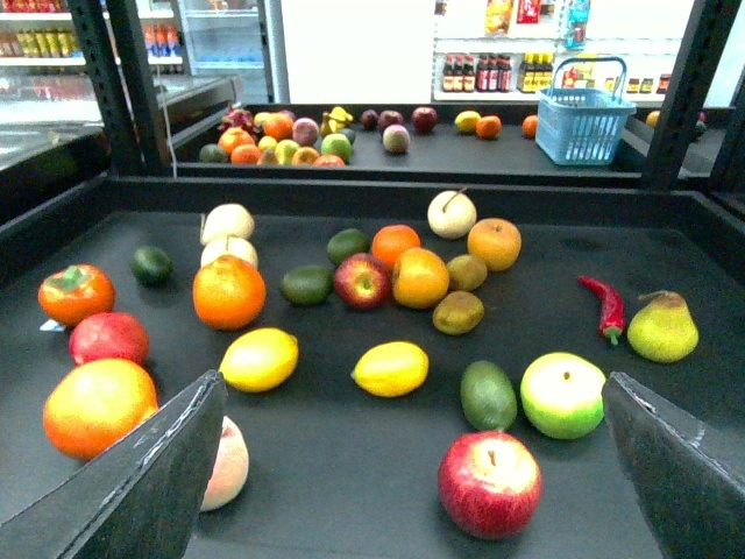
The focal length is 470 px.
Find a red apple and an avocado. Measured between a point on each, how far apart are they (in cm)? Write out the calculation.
Red apple: at (489, 482), depth ≈ 36.3 cm
Avocado: at (489, 393), depth ≈ 48.3 cm
Offset across the image ≈ 5.2 cm
Depth offset = 48.3 − 36.3 = 12.0 cm
Distance = √(offset across the image² + depth offset²) = √(5.2² + 12.0²) = 13.1 cm
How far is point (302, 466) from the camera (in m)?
0.459
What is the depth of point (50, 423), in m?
0.418
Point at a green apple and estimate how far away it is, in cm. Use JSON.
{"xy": [561, 393], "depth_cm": 46.0}
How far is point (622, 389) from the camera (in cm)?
9.2
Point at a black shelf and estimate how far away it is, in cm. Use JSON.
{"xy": [349, 502], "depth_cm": 42.5}
